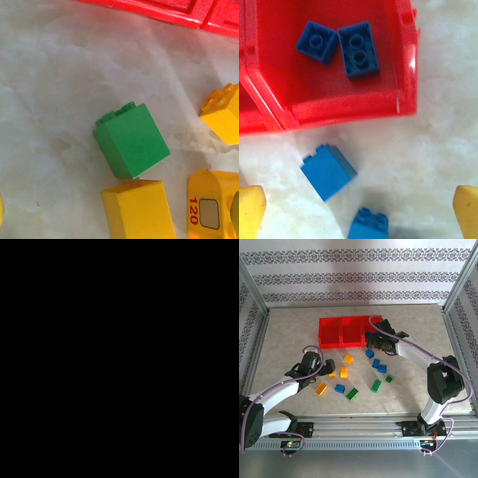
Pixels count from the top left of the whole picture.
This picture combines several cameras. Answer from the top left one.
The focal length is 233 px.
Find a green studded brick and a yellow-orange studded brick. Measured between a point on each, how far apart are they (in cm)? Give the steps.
Green studded brick: pixel (131, 140), depth: about 14.4 cm
Yellow-orange studded brick: pixel (235, 114), depth: about 17.8 cm
Difference in the image plane: about 8.4 cm
Depth difference = 17.8 - 14.4 = 3.4 cm
Total distance = sqrt(difference in the image plane^2 + depth difference^2) = sqrt(8.4^2 + 3.4^2) = 9.1 cm
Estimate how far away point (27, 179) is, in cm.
14.8
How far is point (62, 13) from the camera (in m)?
0.182
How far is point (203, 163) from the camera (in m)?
0.195
